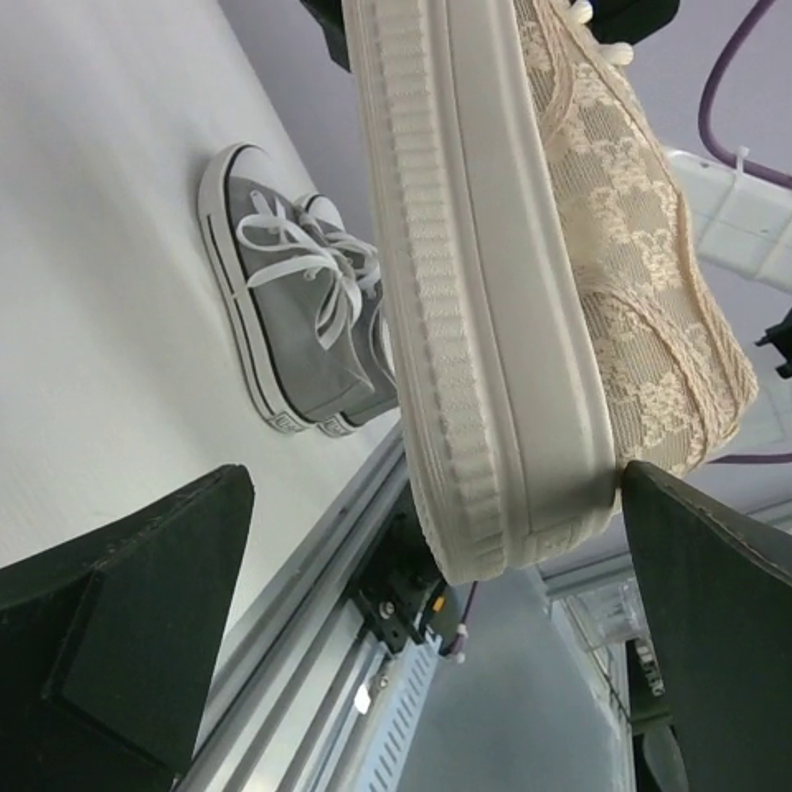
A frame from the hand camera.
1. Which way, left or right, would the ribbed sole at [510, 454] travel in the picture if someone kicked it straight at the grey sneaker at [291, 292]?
Left
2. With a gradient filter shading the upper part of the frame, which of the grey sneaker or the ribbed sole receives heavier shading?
The grey sneaker
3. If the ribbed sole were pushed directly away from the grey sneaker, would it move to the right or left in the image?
Right
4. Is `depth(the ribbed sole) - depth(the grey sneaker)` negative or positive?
Negative
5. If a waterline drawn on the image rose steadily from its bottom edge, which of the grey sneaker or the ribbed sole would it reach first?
The ribbed sole
